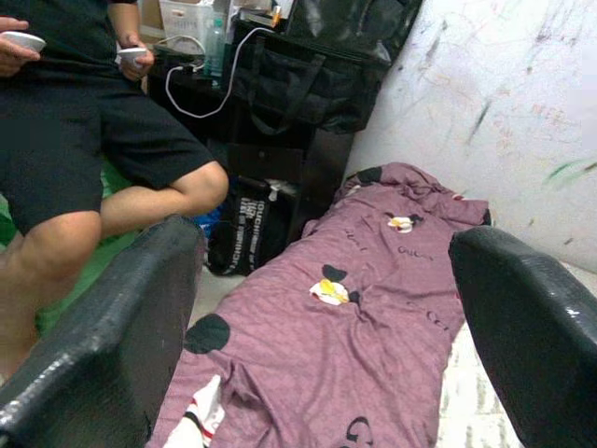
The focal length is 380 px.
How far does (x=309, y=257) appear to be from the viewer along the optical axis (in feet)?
2.823

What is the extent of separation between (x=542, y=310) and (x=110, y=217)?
35.38 inches

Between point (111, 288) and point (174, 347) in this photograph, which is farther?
point (174, 347)

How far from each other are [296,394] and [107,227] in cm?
57.2

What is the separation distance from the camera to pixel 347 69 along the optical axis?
99.0 cm

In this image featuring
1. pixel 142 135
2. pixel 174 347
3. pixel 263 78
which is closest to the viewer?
pixel 174 347

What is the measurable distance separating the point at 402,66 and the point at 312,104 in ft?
1.461

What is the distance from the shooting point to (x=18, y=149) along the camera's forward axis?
2.299ft

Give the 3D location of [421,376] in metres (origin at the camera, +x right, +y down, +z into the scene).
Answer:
(0.192, 0.245, 0.594)

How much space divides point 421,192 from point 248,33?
72.7 cm

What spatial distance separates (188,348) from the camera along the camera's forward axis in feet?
1.870

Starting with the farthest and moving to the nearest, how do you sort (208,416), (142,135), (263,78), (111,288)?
(263,78) > (142,135) > (208,416) > (111,288)

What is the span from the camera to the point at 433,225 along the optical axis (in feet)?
3.718

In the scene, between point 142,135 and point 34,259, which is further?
point 142,135

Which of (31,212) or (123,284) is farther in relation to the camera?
(31,212)

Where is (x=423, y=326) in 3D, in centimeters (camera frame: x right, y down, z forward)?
(23.6, 19.9, 71.1)

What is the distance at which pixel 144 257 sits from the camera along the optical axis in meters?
0.071

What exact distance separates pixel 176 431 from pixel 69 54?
785mm

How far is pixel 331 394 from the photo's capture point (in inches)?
21.11

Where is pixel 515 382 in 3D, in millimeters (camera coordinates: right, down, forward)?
(43, 32, 75)

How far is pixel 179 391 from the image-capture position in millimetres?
496

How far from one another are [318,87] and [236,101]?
26.5 cm

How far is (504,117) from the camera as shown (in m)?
1.186
